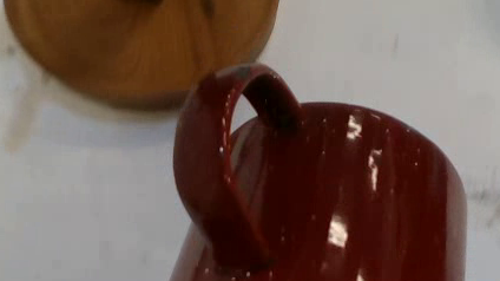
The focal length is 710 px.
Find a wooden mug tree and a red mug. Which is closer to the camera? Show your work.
Wooden mug tree: pixel (127, 28), depth ≈ 37.4 cm
Red mug: pixel (318, 273), depth ≈ 14.0 cm
Depths: 14.0 < 37.4
Answer: red mug
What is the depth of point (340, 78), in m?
0.38
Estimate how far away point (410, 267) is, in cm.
15.4
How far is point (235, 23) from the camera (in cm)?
37.1
